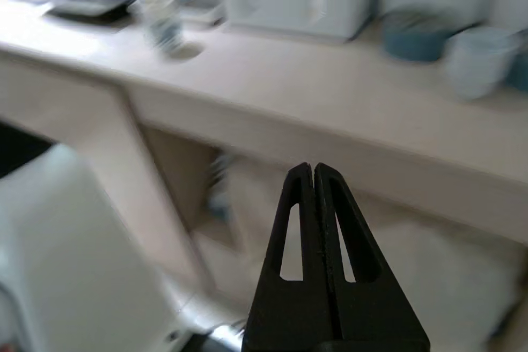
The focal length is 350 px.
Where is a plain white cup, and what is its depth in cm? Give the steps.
Pixel: (482, 50)
Edge pixels: (461, 96), (491, 27)
Apparent span = sqrt((491 - 461)**2 + (96 - 27)**2) = 75 px
True span ~ 9.8 cm
Distance = focal length * true span / apparent span = 350 * 9.8 / 75 = 45.7 cm
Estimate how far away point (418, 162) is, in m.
0.434
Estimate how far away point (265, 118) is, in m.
0.517
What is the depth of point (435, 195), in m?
0.457
